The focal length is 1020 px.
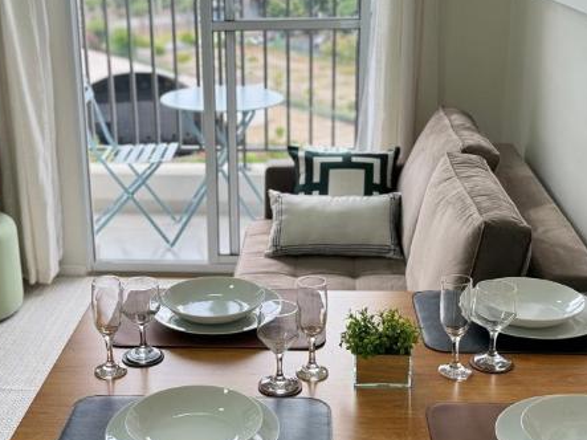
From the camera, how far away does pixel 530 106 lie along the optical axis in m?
3.91

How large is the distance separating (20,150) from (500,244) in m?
2.38

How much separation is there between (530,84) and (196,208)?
191 centimetres

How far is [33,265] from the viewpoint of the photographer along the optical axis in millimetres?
4432

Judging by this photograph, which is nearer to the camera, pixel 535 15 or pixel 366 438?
pixel 366 438

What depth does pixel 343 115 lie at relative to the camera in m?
5.00

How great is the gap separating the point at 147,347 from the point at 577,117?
1.69 metres

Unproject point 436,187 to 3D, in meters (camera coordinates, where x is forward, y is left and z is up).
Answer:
(3.12, -0.43, 0.10)

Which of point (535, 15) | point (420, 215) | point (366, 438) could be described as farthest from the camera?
point (535, 15)

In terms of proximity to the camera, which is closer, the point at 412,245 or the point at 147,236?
the point at 412,245

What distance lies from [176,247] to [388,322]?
2986mm

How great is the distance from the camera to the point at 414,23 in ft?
13.5

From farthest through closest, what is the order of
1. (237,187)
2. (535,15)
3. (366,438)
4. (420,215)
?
(237,187) → (535,15) → (420,215) → (366,438)

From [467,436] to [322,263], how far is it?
5.77 feet

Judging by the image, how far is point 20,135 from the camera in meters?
4.21

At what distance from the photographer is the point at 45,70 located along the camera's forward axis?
423cm

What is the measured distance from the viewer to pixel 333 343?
226cm

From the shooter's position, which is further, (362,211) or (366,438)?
(362,211)

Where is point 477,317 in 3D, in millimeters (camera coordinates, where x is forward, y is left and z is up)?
(2198, -390, -207)

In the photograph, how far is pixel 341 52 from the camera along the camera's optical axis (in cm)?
487

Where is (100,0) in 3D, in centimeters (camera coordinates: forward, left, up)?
(498, 96, 109)

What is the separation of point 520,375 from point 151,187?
3.31m

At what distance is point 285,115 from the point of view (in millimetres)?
5023
